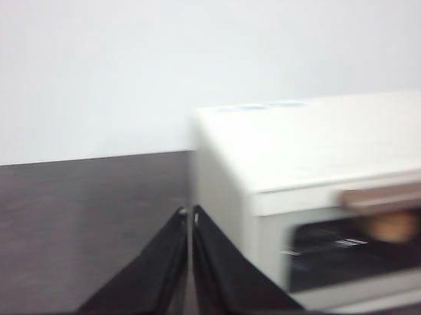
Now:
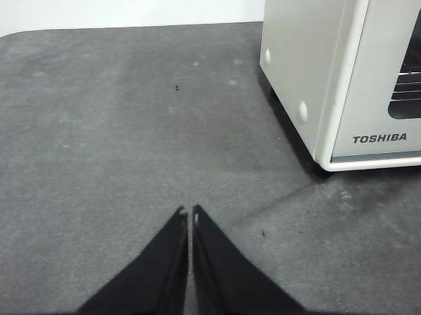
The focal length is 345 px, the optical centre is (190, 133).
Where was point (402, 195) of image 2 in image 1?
out of view
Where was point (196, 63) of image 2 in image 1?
[144, 202]
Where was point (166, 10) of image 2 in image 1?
[115, 145]
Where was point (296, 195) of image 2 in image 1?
out of view
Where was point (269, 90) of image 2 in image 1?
hidden
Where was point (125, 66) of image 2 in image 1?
[82, 210]
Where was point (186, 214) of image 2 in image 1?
on the gripper
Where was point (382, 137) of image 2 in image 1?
hidden
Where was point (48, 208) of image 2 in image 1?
out of view
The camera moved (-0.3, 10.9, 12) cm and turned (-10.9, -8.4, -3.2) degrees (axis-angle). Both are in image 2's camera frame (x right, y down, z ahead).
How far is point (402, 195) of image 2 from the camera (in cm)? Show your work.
Same point in image 1: out of view, so can't triangulate
Estimated depth: about 27.9 cm
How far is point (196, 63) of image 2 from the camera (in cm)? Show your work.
Same point in image 1: (144, 202)
Lens distortion: small
With the camera's turn undone = (144, 202) rotated by (10.9, 8.4, 3.2) degrees = (193, 134)
Disparity in y = 134 - 63 = 71 px
Pixels from centre = 134 - 133 = 1 px
Depth = (focal length * move down - pixels from centre * move ahead) / disparity = (345 * 10.9 - 1 * 12) / 71 = (3760.5 - 12) / 71 = 3748.5 / 71 = 52.8 cm
